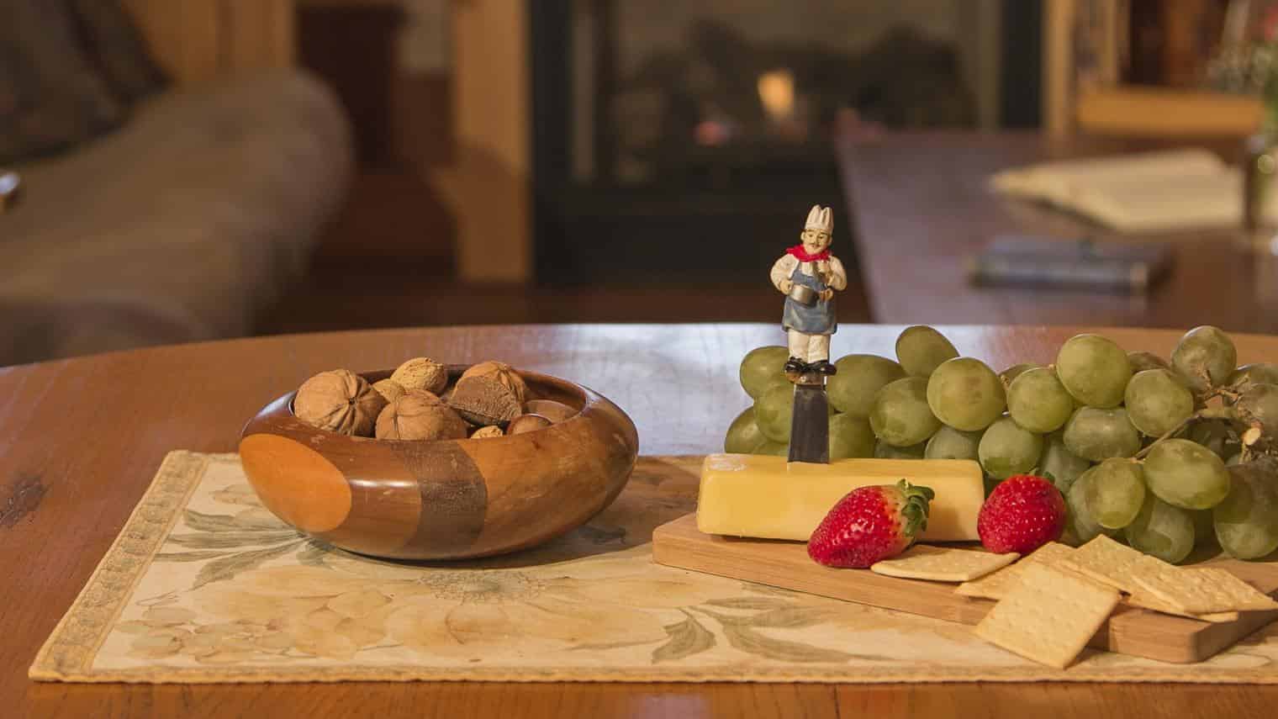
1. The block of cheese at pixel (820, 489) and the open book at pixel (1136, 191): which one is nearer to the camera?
The block of cheese is closer to the camera.
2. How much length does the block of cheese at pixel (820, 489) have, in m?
0.100 metres.
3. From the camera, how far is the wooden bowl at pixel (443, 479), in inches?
Its depth is about 38.0 inches.
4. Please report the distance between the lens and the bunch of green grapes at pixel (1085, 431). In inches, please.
The bunch of green grapes at pixel (1085, 431) sits about 39.5 inches away.
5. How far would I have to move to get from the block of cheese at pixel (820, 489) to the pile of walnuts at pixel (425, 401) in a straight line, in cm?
Estimated: 14.5 centimetres.
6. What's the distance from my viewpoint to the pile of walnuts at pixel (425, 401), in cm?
99.7 centimetres or so.
